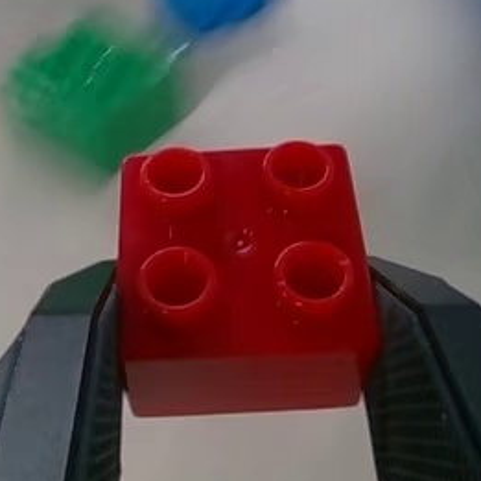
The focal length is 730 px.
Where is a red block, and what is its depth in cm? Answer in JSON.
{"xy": [244, 279], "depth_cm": 8.8}
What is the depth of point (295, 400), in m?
0.094
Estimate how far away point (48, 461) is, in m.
0.061
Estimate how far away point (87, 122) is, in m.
0.167
